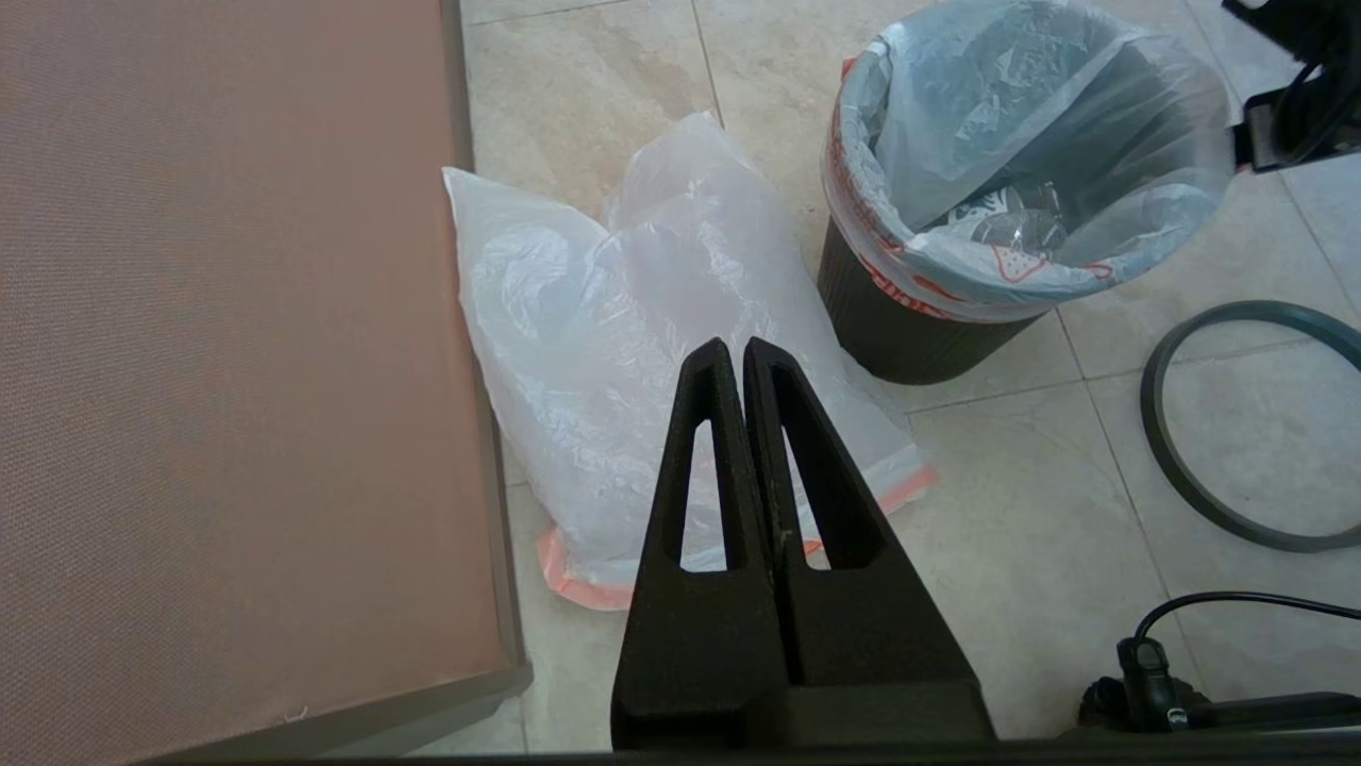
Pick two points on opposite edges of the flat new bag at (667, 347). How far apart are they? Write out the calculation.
Real span: about 30.1 cm
Edge pixels: (491, 402), (818, 300)
Span in the image = sqrt((818 - 491)^2 + (402 - 300)^2) = 343 px
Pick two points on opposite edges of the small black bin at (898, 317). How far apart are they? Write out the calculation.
Real span: about 16.9 cm
Edge pixels: (817, 279), (985, 358)
Span in the image = sqrt((985 - 817)^2 + (358 - 279)^2) = 186 px
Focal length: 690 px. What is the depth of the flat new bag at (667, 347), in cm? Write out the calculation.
Depth = focal length * real span / span in the image = 690 * 30.1 / 343 = 60.6 cm
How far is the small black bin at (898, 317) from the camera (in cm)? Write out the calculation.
Depth = focal length * real span / span in the image = 690 * 16.9 / 186 = 62.7 cm
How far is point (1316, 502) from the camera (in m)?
0.669
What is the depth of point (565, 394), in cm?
57.3
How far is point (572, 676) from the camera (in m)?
0.626
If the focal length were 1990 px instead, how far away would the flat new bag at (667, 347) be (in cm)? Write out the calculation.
Depth = focal length * real span / span in the image = 1990 * 30.1 / 343 = 174.6 cm
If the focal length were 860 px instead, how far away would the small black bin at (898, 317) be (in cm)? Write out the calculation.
Depth = focal length * real span / span in the image = 860 * 16.9 / 186 = 78.1 cm
